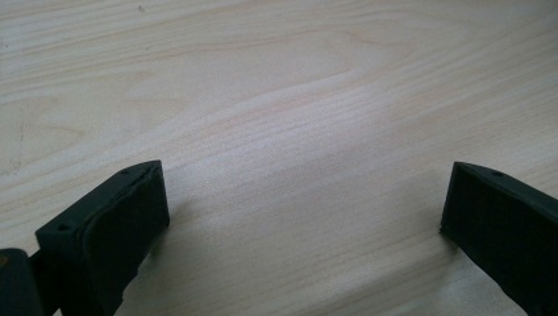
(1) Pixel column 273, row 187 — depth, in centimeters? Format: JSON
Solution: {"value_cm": 10.2}
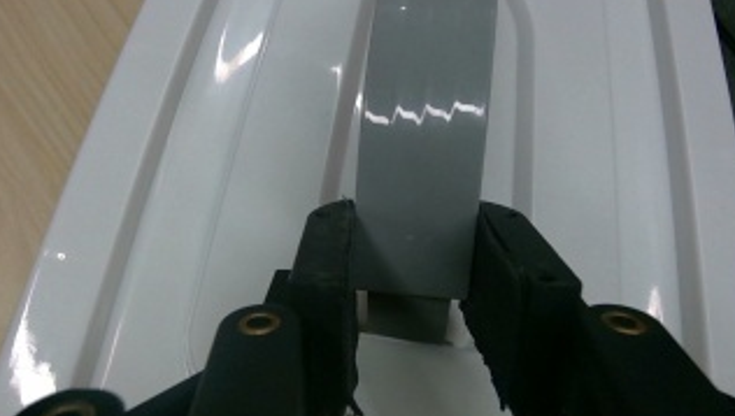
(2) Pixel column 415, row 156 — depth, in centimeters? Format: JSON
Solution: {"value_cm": 9.4}
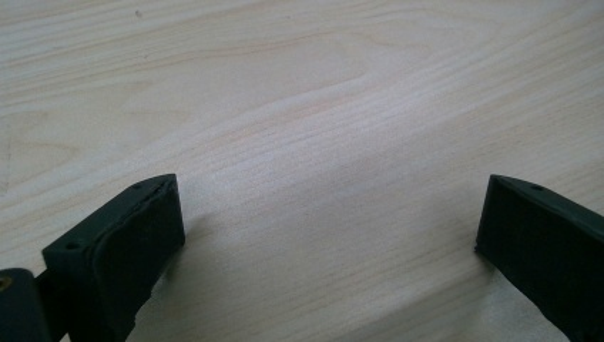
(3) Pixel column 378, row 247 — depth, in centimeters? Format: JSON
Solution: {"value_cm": 9.6}
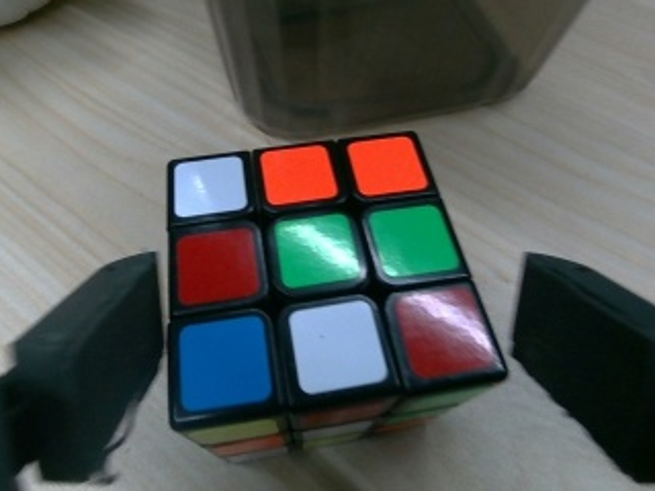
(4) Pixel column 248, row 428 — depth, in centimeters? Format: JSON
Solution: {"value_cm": 7.4}
